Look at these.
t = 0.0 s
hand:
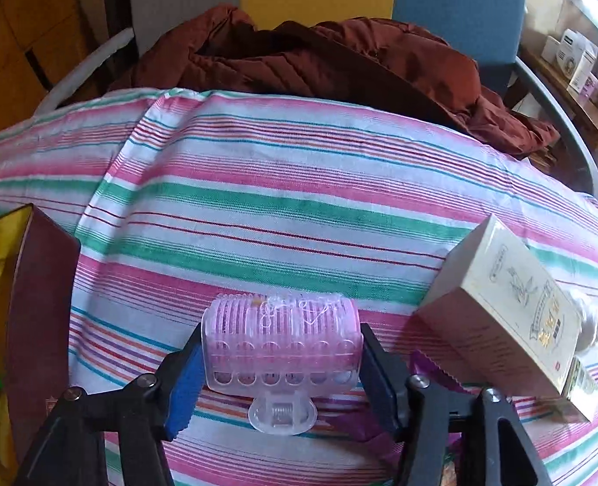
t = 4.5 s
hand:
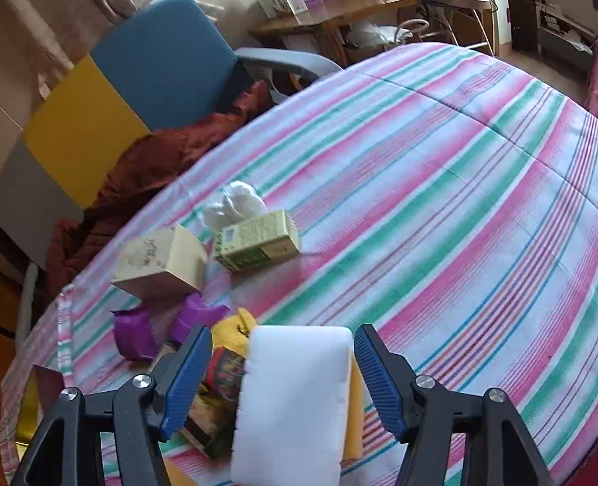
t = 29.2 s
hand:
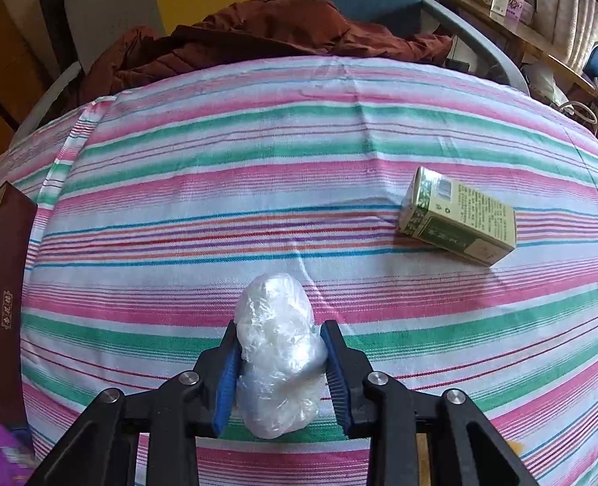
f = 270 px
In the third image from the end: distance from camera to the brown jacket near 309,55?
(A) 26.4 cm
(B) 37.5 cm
(A) 26.4 cm
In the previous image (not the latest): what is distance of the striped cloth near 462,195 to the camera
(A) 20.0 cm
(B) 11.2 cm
(A) 20.0 cm
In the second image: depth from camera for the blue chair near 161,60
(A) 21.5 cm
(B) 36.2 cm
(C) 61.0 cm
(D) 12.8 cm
(C) 61.0 cm
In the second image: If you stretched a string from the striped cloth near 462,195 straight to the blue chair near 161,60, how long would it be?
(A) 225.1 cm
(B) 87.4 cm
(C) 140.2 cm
(B) 87.4 cm
